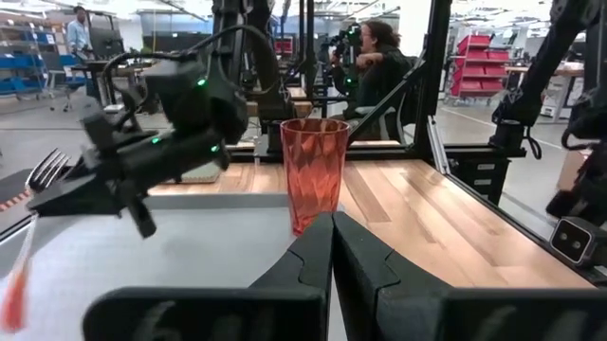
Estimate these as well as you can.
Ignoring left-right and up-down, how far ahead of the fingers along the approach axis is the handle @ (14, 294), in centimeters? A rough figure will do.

17

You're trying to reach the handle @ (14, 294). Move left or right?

left

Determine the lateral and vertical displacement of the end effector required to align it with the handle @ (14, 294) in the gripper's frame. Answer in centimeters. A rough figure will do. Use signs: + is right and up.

-33, -18

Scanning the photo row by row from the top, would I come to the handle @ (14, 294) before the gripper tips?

no

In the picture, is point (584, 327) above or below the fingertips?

below

